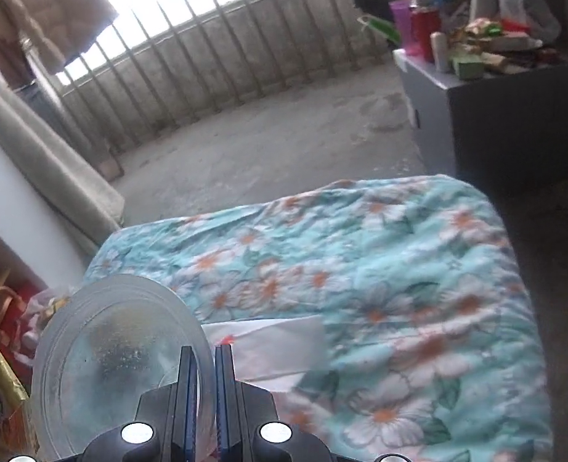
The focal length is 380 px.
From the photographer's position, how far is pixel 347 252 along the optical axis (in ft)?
1.33

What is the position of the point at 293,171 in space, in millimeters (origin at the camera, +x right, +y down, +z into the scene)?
(41, -234, 1499)

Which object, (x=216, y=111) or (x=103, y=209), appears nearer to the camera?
(x=103, y=209)

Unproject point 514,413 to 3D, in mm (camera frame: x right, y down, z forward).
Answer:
(191, 134, 236)

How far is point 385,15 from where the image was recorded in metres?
1.36

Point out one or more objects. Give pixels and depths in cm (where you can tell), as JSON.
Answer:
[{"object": "grey cabinet", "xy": [503, 108], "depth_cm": 82.8}, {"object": "white tissue", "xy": [275, 349], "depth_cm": 30.8}, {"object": "clear plastic cup", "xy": [109, 361]}]

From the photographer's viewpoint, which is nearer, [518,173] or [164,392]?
[164,392]

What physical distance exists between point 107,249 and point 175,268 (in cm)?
18.0

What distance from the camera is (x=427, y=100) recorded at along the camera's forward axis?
3.177 feet

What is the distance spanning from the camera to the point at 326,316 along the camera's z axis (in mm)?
358

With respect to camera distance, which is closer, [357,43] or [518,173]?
[518,173]

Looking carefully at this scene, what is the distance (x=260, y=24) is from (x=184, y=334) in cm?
214.1

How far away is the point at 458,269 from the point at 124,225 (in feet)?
5.26

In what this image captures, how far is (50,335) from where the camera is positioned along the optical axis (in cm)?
13.0

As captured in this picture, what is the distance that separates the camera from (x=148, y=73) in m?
2.06

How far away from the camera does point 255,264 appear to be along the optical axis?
1.406 feet

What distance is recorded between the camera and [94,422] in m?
0.13

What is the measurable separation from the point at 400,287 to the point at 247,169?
135.2cm
